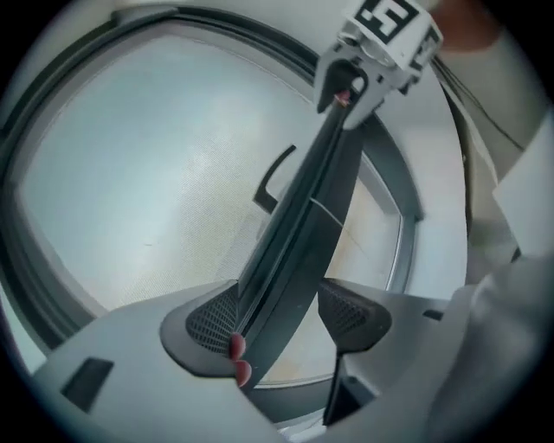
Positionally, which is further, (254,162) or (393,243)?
(393,243)

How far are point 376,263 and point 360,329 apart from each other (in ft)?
1.999

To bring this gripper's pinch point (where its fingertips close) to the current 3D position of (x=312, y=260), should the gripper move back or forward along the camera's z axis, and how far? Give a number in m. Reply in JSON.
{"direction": "forward", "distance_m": 0.086}

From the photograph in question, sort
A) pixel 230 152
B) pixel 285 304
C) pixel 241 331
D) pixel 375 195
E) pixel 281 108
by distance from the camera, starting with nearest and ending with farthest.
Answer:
pixel 241 331 < pixel 285 304 < pixel 230 152 < pixel 281 108 < pixel 375 195

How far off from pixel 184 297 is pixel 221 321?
0.117 ft

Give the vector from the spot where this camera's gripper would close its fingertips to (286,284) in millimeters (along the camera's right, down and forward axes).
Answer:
(5, 35, 57)

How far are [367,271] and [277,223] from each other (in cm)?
52.2

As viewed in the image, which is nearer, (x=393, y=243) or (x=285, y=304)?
(x=285, y=304)

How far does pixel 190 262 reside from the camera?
181mm

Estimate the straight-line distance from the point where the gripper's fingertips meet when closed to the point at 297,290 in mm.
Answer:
92

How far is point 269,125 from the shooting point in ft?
0.849

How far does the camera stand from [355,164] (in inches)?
10.80

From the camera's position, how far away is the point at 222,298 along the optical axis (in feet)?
0.277

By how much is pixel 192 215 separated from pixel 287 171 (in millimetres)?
198

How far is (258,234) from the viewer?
0.230 m

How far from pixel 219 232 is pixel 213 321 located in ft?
0.495

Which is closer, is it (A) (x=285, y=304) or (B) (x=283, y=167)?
(A) (x=285, y=304)

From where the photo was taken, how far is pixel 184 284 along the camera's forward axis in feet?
0.566

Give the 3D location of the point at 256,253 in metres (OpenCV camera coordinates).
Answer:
(-0.028, 0.046, 0.169)

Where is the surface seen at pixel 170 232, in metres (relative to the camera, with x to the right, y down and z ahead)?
(-0.168, 0.020, 0.170)

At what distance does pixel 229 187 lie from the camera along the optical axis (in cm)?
21.5

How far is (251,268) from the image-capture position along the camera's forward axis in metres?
0.161

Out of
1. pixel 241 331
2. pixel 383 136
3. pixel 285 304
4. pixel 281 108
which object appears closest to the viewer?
pixel 241 331

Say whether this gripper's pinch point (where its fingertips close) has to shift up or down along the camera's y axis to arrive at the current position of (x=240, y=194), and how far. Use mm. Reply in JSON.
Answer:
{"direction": "up", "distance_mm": 98}

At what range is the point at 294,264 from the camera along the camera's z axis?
6.62 inches

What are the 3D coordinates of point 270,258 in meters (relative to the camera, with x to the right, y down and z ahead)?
(-0.009, 0.051, 0.165)

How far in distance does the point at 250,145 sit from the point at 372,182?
557mm
